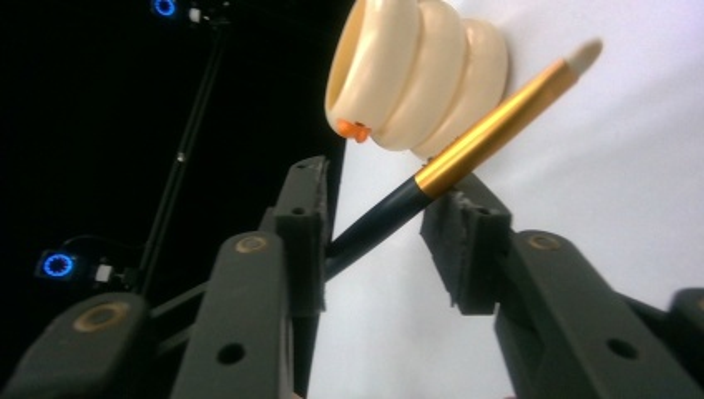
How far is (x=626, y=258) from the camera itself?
13.6 cm

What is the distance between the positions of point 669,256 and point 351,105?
0.541 feet

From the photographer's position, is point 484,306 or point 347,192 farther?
point 347,192

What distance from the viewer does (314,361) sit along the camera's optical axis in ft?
1.65

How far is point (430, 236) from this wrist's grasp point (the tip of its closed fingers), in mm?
16

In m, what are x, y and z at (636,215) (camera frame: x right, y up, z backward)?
(0.108, -0.006, -0.136)

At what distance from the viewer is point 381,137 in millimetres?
246

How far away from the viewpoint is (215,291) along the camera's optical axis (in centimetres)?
6.2

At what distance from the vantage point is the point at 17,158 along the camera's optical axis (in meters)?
1.01

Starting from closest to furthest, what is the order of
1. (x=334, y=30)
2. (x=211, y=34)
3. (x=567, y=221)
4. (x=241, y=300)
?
(x=241, y=300) → (x=567, y=221) → (x=211, y=34) → (x=334, y=30)

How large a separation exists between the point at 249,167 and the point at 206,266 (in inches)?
14.11

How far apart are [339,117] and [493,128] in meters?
0.15

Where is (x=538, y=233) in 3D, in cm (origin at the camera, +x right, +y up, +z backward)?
(4.1, -0.7, -7.8)

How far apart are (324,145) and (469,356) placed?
1.19 metres

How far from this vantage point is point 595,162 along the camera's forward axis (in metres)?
0.16

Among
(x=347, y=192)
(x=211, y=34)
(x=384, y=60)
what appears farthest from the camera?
(x=211, y=34)

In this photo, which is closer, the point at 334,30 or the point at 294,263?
the point at 294,263

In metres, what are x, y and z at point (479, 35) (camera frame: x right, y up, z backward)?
(0.080, 0.102, -0.225)

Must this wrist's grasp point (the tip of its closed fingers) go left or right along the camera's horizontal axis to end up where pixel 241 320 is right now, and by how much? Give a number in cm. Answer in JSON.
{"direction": "left", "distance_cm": 2.6}

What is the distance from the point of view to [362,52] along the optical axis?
20.4 cm

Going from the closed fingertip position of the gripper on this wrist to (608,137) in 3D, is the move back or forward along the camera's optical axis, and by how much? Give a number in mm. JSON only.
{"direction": "forward", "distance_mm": 42}

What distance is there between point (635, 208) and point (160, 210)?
1204 millimetres

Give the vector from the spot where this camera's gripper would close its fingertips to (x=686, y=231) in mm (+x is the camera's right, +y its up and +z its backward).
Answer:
(103, -4, -7)

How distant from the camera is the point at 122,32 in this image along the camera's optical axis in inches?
44.89

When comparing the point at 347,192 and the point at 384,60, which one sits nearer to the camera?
the point at 384,60

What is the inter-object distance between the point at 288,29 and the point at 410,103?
4.245 ft

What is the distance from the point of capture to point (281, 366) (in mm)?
49
